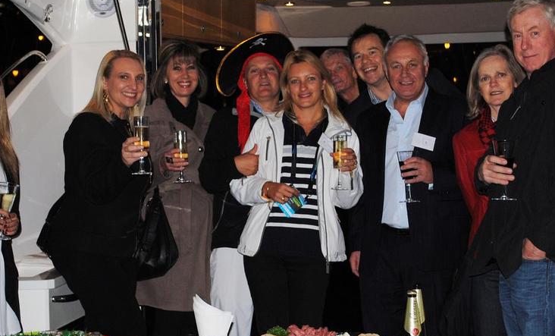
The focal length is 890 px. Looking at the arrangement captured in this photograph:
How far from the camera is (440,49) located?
8165 millimetres

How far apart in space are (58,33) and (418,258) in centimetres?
263

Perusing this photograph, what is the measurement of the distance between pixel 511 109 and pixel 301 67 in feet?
3.58

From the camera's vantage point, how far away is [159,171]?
4.45 m

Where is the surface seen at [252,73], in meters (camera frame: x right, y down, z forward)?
(-0.12, -0.46, 4.38)

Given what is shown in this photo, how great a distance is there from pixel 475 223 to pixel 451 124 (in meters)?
0.62

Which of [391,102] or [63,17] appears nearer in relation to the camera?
[391,102]

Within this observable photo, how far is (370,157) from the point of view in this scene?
422 cm

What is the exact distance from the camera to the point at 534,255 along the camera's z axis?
3.16m

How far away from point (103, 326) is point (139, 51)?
1.76 m

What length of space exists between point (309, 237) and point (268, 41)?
1119 mm

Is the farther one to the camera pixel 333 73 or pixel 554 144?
pixel 333 73

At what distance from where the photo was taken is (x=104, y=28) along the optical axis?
523 cm

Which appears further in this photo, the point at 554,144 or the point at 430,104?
the point at 430,104

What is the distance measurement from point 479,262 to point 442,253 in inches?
25.1

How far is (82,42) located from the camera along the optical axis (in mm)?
5285

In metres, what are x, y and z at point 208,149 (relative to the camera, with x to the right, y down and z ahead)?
(-0.33, -0.09, 4.33)

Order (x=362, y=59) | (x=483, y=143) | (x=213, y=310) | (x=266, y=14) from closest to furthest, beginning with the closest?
(x=213, y=310) → (x=483, y=143) → (x=362, y=59) → (x=266, y=14)

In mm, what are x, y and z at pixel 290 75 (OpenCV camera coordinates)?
(57, -423, 4097)

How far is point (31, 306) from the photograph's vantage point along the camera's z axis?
449cm

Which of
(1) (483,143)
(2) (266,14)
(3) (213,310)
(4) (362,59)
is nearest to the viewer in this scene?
(3) (213,310)

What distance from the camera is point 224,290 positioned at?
4419 millimetres

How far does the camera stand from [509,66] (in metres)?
3.72
